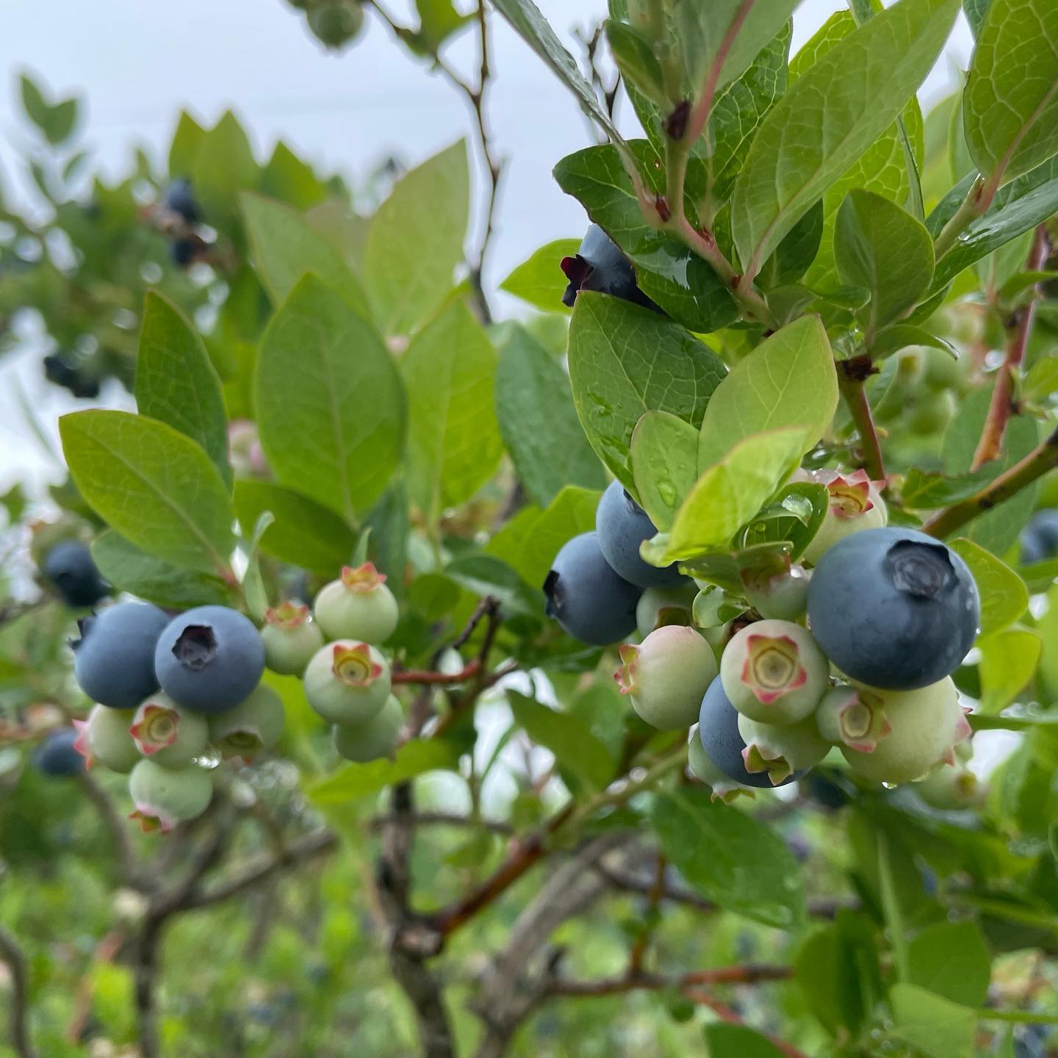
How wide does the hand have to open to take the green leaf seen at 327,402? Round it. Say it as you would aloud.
Two centimetres.
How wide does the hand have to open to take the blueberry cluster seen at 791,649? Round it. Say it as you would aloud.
Four centimetres.
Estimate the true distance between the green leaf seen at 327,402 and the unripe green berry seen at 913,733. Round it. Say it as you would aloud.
Eleven centimetres.
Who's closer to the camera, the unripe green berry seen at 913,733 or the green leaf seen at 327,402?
The unripe green berry.
